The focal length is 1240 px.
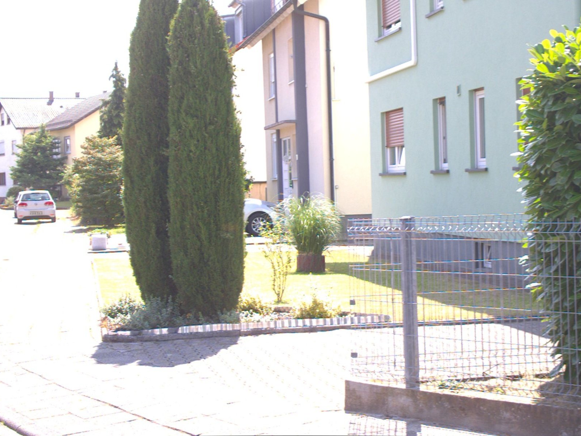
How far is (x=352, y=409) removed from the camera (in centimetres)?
852

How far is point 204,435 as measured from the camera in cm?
790

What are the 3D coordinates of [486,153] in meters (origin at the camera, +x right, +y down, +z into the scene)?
(3.11, -1.02, 19.73)

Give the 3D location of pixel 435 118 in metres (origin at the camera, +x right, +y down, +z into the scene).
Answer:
(2.61, -1.78, 22.45)

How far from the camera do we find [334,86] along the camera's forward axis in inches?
1310

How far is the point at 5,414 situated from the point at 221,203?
3.89m

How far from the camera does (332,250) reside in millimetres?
20622

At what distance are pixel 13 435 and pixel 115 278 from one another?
1177cm

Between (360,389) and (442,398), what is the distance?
2.13 feet

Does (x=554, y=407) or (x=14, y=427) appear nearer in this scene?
(x=554, y=407)

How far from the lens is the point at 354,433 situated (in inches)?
303

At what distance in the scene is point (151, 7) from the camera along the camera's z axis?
13074 mm

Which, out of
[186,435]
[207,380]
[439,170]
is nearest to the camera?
[186,435]

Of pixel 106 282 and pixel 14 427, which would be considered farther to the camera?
pixel 106 282

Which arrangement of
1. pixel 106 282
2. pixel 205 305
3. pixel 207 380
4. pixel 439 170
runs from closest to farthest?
pixel 207 380 < pixel 205 305 < pixel 106 282 < pixel 439 170

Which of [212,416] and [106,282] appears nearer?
[212,416]

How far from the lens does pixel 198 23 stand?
12467 mm

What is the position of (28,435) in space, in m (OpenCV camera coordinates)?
(-1.73, 1.43, 8.24)

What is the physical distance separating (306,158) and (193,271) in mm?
24674

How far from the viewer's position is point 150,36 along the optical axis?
1300cm

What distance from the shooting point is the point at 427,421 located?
7.69 m

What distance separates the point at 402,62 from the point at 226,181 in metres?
12.9

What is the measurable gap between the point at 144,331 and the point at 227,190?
167cm
